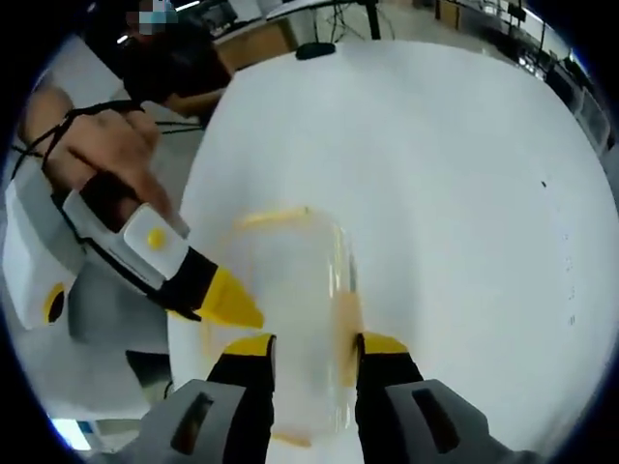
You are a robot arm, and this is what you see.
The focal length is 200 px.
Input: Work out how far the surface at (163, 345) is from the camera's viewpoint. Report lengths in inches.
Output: I'd estimate 8.7 in.
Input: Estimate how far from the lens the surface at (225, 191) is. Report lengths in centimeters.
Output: I'd say 27.0 cm.
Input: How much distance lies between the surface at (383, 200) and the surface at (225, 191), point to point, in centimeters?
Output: About 21.1 cm.
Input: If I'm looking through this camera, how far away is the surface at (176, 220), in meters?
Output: It's 0.084 m away.
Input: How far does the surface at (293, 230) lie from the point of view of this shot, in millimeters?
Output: That's 225 mm.
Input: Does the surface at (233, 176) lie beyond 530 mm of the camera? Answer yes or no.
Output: No.
